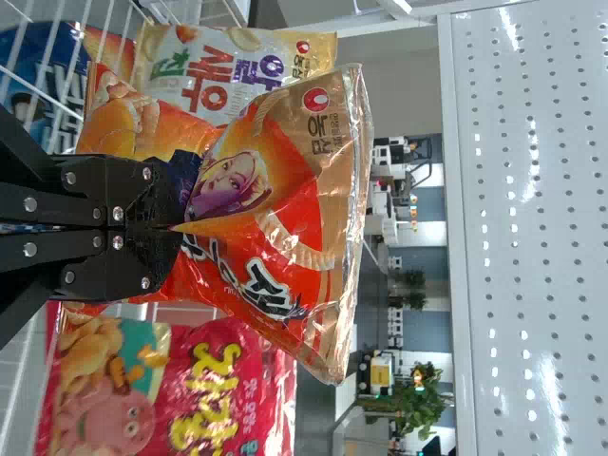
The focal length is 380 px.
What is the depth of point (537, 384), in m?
0.312
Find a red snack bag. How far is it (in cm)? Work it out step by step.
Pixel: (142, 389)
Edge pixels: (47, 386), (294, 386)
Size in the image = 294 − 47 = 247 px
Real size ≈ 21.3 cm
Distance = focal length × real size ÷ size in the image = 380 × 21.3 ÷ 247 = 32.8 cm
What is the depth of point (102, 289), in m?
0.127
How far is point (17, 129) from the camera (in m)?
0.102
